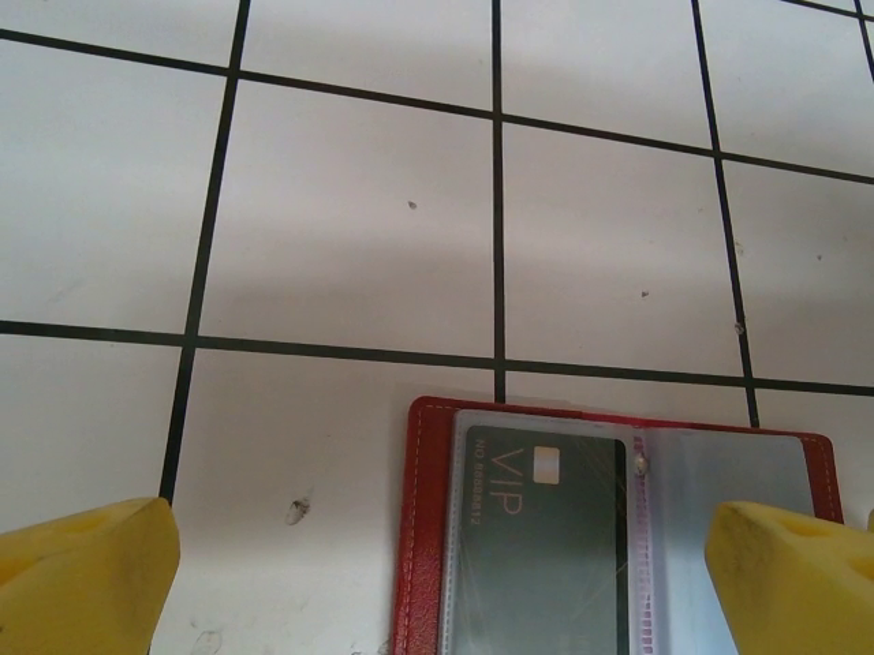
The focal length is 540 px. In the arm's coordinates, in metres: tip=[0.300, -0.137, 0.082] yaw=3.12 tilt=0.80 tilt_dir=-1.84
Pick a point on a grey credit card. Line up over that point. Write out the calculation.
Grey credit card: at (536, 576)
Where the gripper would land: (381, 516)
Offset right in the image ≈ 0.044 m
Offset up in the image ≈ -0.017 m
Image right, in the arm's axes = (cos(yaw), sin(yaw)) = (cos(3.12), sin(3.12)) = (-1.000, 0.022)
Image up, in the arm's axes = (-sin(yaw), cos(yaw)) = (-0.022, -1.000)
Move = offset right × image right + offset up × image up = 0.044 × (-1.000, 0.022) + (-0.017) × (-0.022, -1.000) = (-0.044, 0.018) m
Goal = tip + move = (0.300, -0.137) + (-0.044, 0.018) = (0.256, -0.119) m
Distance to move = √((-0.044)² + 0.018²) = 0.048 m
Lined up to begin with (within 0.02 m)? 0.048 ≥ 0.02, so no
